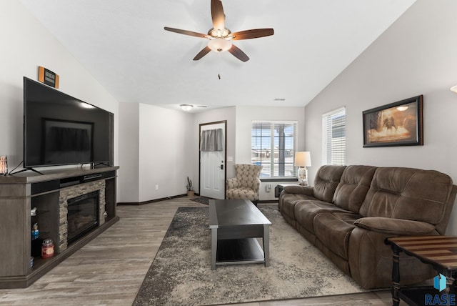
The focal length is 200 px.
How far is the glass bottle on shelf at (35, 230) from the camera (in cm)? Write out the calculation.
Opposite edges: (35, 222), (35, 239)
Actual span ~ 17.9 cm
Apparent span = 239 - 222 = 17 px
Distance from the camera = focal length * actual span / apparent span = 200 * 17.9 / 17 = 210.6 cm
